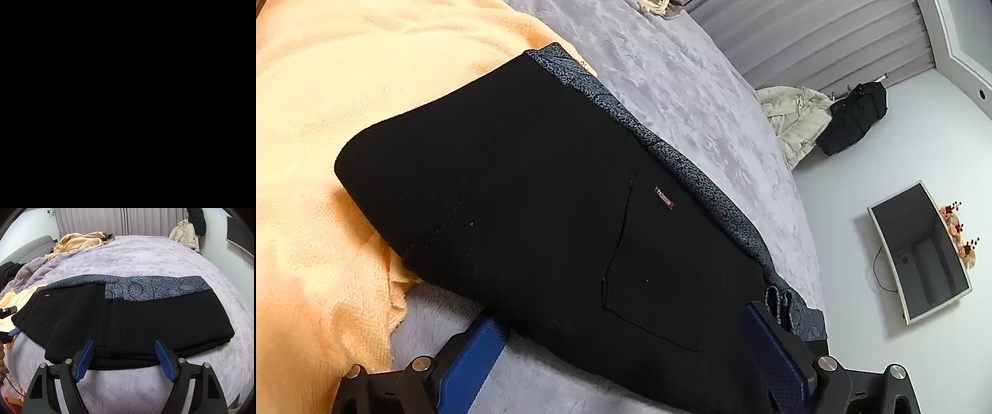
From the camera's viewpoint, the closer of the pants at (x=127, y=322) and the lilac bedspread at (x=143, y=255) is the pants.
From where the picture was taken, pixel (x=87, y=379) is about 10 cm away.
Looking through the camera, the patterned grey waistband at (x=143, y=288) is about 17 cm away.
